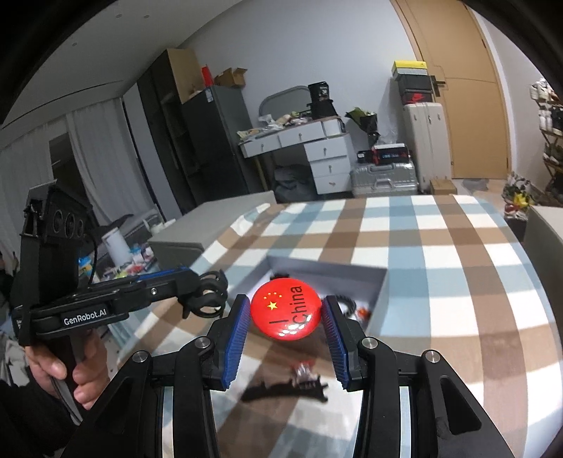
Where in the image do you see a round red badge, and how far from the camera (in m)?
[287,312], 0.121 m

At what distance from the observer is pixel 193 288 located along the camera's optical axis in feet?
0.514

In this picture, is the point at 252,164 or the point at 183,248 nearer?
the point at 183,248

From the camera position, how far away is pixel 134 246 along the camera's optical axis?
3.492 feet

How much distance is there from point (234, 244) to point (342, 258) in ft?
0.999

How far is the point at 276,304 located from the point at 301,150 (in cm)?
218.3

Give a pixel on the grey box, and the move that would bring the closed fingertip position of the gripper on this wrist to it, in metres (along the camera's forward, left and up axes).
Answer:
(327, 272), offset (0.148, -0.052, 0.001)

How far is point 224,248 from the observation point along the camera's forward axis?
0.546 meters

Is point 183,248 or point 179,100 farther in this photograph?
point 179,100

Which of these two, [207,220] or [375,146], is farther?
[375,146]

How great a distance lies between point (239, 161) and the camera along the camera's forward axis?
197.1cm

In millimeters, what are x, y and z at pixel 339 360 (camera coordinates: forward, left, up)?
(75, -21, -46)

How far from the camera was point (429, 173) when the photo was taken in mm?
1294

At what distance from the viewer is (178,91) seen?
174.4cm

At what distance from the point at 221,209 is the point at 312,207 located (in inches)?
13.22

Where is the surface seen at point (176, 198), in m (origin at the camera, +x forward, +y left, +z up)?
(2.702, 1.539, 0.648)

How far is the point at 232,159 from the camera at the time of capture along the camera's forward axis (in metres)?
1.946

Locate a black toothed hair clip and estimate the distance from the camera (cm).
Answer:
(285, 389), 18.5 cm

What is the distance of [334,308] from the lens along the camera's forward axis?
0.105 m

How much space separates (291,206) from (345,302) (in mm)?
465
